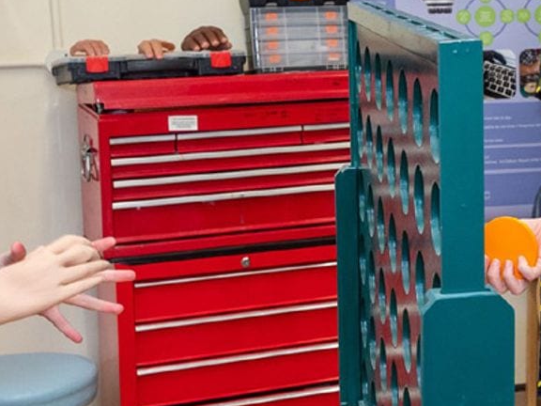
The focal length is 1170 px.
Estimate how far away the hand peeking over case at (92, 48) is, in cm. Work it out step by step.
Opposite edges: (69, 48), (109, 49)
True span ≈ 11.5 cm
Apparent span = √((109 - 69)² + (49 - 48)²) = 40 px
Depth = focal length × true span / apparent span = 1170 × 11.5 / 40 = 336.4 cm
